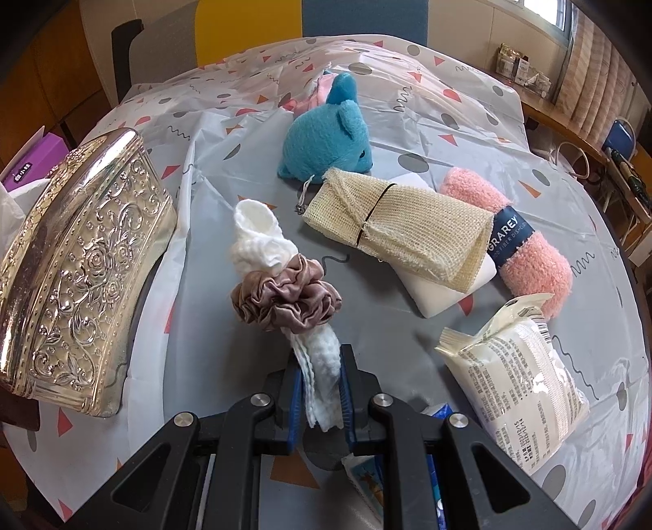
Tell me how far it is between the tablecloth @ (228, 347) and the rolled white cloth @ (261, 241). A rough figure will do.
7 cm

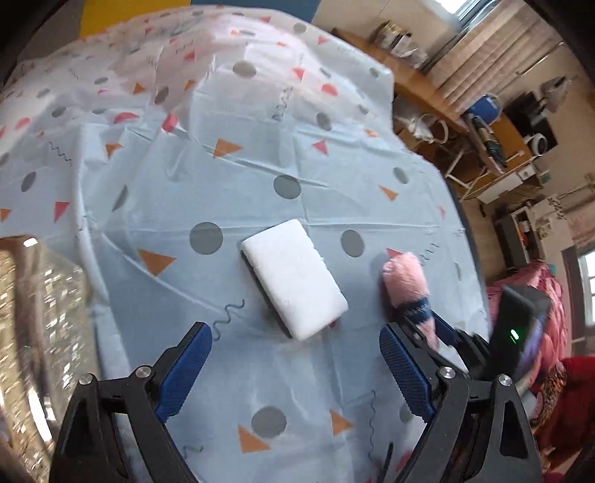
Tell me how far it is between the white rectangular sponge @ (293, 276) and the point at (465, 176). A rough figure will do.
186 cm

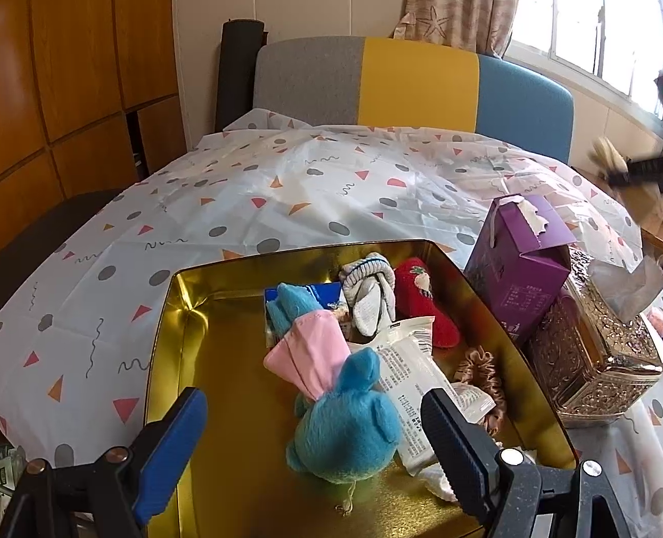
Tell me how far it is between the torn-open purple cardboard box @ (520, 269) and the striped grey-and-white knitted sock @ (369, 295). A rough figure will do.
13 cm

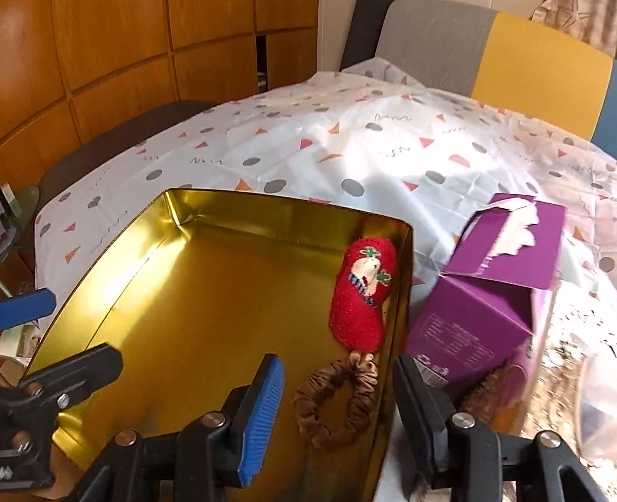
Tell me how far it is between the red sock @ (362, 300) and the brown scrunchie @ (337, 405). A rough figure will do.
8 cm

